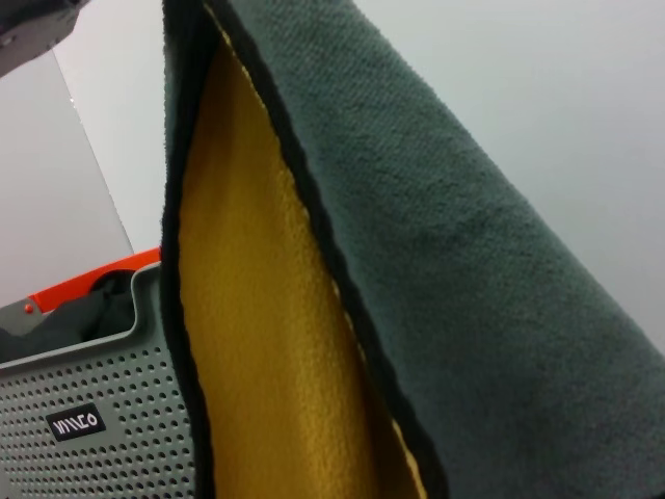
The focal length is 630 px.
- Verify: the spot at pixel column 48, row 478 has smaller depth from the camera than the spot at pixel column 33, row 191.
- Yes.
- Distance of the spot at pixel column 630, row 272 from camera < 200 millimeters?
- No.
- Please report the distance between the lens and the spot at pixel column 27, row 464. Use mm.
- Roughly 519 millimeters.
